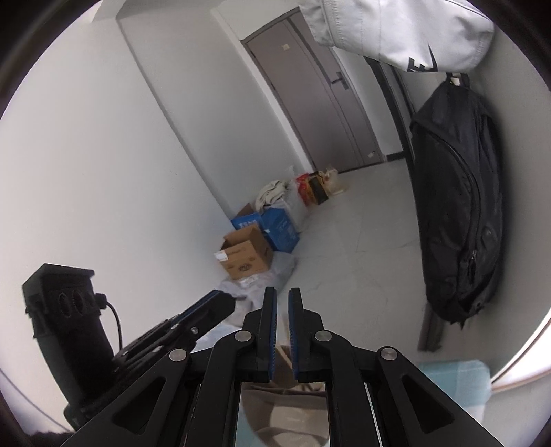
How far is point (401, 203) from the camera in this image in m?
1.267

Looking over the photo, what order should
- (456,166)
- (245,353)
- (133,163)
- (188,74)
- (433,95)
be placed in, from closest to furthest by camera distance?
(245,353)
(456,166)
(433,95)
(133,163)
(188,74)

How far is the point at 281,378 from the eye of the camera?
0.633 ft

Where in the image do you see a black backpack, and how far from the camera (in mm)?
[458,206], 198 mm

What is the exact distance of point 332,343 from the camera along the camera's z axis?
0.072 m

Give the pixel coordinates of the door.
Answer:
(310,86)

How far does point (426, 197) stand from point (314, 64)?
211.2cm

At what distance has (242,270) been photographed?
3.861 feet

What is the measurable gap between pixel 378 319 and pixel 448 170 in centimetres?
70.0

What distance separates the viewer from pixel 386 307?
2.494ft

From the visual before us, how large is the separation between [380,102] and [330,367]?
2250 millimetres

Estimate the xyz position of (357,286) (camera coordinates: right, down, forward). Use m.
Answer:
(0.353, 0.220, 0.932)

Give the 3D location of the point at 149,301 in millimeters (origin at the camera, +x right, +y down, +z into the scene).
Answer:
(-651, 303, 864)

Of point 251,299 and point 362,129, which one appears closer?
point 251,299

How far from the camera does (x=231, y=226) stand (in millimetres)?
1359

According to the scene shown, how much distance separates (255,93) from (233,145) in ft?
2.756

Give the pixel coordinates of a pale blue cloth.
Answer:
(454, 378)

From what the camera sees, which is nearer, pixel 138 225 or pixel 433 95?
pixel 433 95

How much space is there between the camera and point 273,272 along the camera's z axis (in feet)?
3.788

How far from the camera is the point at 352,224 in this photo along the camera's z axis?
1366 mm
